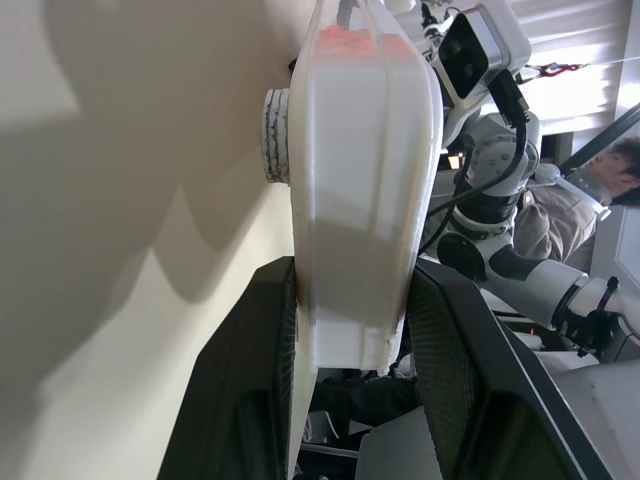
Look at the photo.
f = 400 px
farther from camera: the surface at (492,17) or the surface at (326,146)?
The surface at (492,17).

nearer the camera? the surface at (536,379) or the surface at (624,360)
The surface at (536,379).

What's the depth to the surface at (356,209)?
Approximately 7.8 centimeters.

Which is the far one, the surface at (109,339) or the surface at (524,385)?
The surface at (109,339).

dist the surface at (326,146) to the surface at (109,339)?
Approximately 6.3 centimeters.

